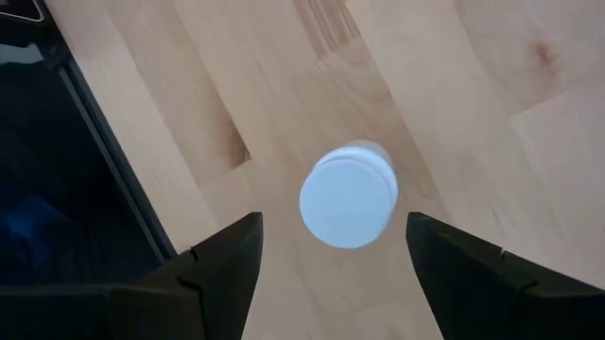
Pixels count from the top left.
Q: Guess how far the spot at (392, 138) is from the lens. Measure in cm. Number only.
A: 17.2
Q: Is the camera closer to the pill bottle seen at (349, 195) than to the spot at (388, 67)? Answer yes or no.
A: Yes.
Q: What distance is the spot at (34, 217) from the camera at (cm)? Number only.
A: 47.8
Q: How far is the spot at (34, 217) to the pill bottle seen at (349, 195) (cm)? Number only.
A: 57.7
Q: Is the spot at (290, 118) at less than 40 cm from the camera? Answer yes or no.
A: Yes.
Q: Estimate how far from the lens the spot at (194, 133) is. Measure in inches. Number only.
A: 8.1
